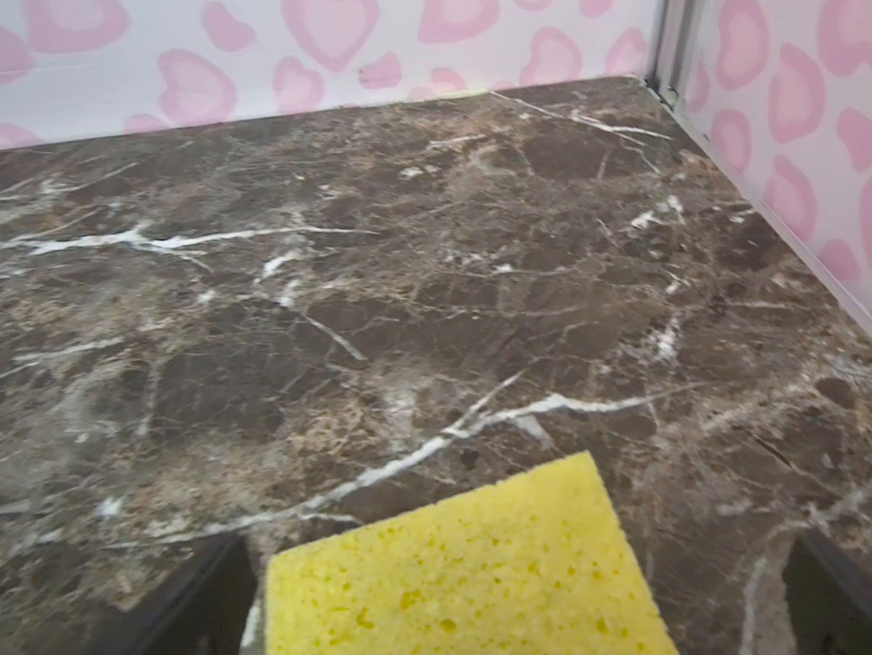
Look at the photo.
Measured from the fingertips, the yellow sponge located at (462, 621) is 109 mm away.
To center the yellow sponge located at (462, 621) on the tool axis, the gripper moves 18 mm left and 96 mm down.
